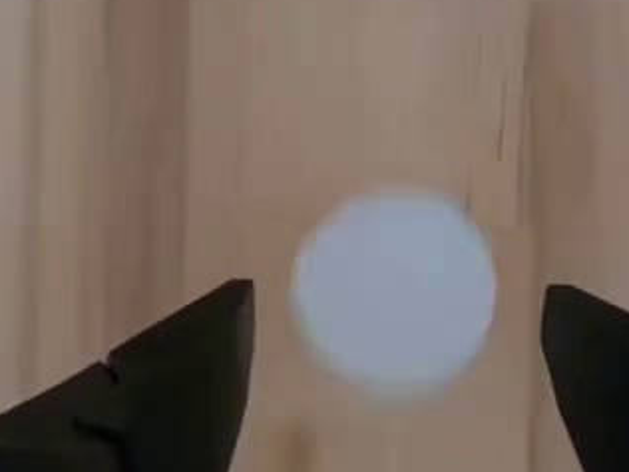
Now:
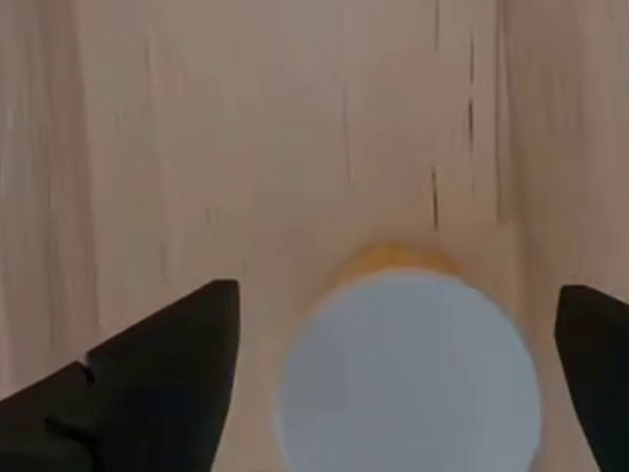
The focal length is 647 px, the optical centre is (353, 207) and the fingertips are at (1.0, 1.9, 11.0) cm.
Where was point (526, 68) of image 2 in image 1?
[544, 106]
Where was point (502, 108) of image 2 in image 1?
[525, 134]
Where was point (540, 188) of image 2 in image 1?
[552, 200]
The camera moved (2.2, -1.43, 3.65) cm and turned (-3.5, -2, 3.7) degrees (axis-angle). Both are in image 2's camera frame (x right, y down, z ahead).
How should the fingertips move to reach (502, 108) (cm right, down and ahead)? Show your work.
In image 1: (525, 134)
Lens distortion: small
With the camera's turn undone = (525, 134) rotated by (3.5, 2, -3.7) degrees = (545, 81)
Parallax in x = 545 − 502 = 43 px
Pixels from centre = 545 − 353 = 192 px
Depth = (focal length × move right − pixels from centre × move ahead) ÷ parallax = (647 × 2.2 − 192 × 3.65) ÷ 43 = (1423.4 − 700.8) ÷ 43 = 722.6 ÷ 43 = 16.8 cm
Right of the camera = (x − centre x) × depth ÷ focal length = (502 − 353) × 16.8 ÷ 647 = 3.9 cm
Down from the camera = (y − centre y) × depth ÷ focal length = (108 − 207) × 16.8 ÷ 647 = -2.6 cm
Offset = (right, down, depth) − fingertips = (3.9, -2.6, 16.8) − (1.0, 1.9, 11.0) = (2.9, -4.5, 5.8) cm
Would closing now pinch that exact spot? no
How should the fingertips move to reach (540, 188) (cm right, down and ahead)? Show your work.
In image 1: (552, 200)
Lens distortion: small
With the camera's turn undone = (552, 200) rotated by (3.5, 2, -3.7) degrees = (575, 146)
Parallax in y = 146 − 188 = -42 px
Pixels from centre = 146 − 207 = -61 px
Depth = (focal length × move down − pixels from centre × move ahead) ÷ parallax = (647 × (-1.43) − (-61) × 3.65) ÷ (-42) = (-925.21 − (-222.65)) ÷ (-42) = -702.56 ÷ (-42) = 16.7 cm
Right of the camera = (x − centre x) × depth ÷ focal length = (540 − 353) × 16.7 ÷ 647 = 4.8 cm
Down from the camera = (y − centre y) × depth ÷ focal length = (188 − 207) × 16.7 ÷ 647 = -0.5 cm
Offset = (right, down, depth) − fingertips = (4.8, -0.5, 16.7) − (1.0, 1.9, 11.0) = (3.8, -2.4, 5.7) cm
Would closing now pinch that exact spot? no
